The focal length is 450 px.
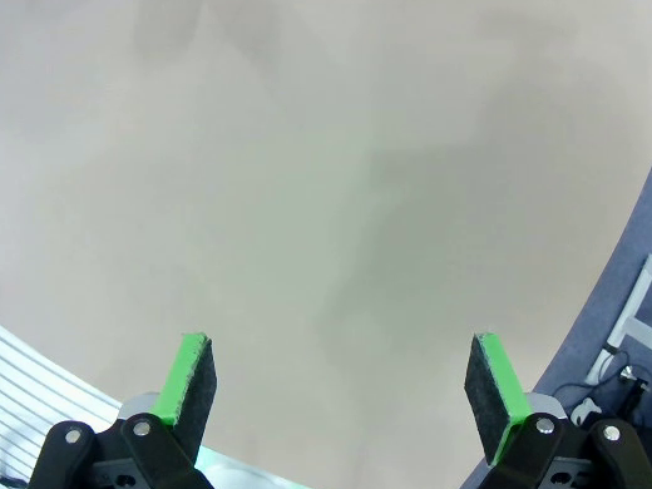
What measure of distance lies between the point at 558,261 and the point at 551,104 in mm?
138

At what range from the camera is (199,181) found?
1.119 ft

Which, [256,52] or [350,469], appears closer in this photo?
[256,52]

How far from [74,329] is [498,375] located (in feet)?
1.221

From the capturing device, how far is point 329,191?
1.138 ft

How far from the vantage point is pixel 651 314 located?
4.316 ft

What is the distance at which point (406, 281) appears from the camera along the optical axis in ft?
1.190

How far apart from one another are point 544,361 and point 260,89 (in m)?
0.347

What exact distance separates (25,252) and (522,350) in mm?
457

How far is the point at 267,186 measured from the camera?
344 mm

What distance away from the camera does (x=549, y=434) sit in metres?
0.084

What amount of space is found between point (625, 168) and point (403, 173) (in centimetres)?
21.7

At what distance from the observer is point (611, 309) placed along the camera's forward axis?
1.304 meters

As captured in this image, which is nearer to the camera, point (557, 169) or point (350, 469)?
point (557, 169)

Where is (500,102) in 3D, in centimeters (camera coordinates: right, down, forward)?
(14.2, -11.6, 33.8)

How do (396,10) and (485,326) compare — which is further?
(485,326)

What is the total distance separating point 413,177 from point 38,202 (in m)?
0.318

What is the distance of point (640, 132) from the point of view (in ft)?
1.138

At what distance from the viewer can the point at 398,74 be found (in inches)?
13.06

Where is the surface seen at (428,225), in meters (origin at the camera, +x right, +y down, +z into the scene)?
(0.081, -0.015, 0.355)

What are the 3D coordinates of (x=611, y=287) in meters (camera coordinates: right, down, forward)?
(0.936, 0.148, 1.289)
